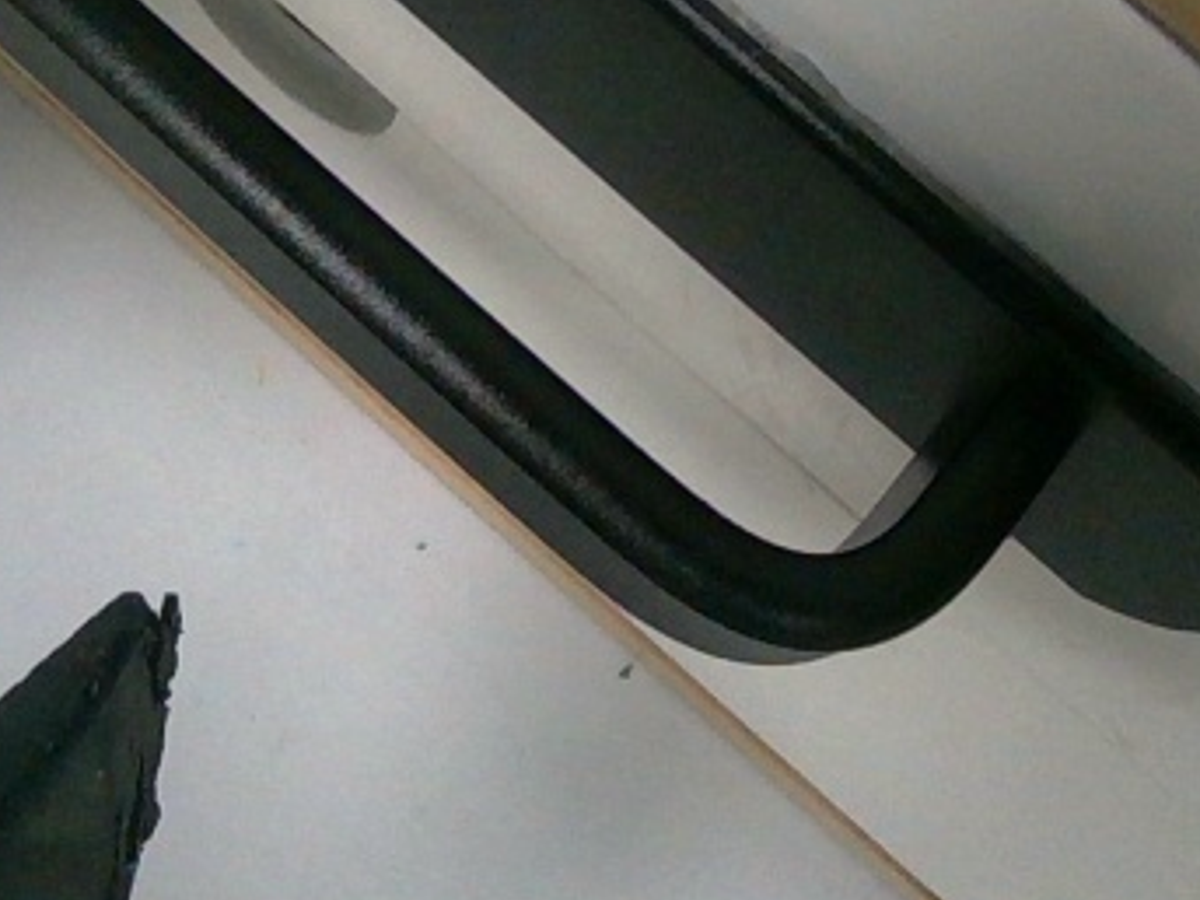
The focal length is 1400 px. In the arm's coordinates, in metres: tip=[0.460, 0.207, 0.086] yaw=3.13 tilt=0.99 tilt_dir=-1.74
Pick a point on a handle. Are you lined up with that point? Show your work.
Handle: at (495, 372)
Spot straight below the gripper: (673, 595)
Gap right in the picture ≈ -0.015 m
Gap up in the picture ≈ 0.013 m
Picture right, in the arm's axes = (cos(yaw), sin(yaw)) = (cos(3.13), sin(3.13)) = (-1.000, 0.012)
Picture up, in the arm's axes = (-sin(yaw), cos(yaw)) = (-0.012, -1.000)
Move = gap right × picture right + gap up × picture up = -0.015 × (-1.000, 0.012) + 0.013 × (-0.012, -1.000) = (0.015, -0.013) m
Goal = tip + move = (0.460, 0.207) + (0.015, -0.013) = (0.475, 0.194) m
Length of the move = √(0.015² + (-0.013)²) = 0.01985 m
Lined up (within 0.02 m)? 0.01985 < 0.02, so yes
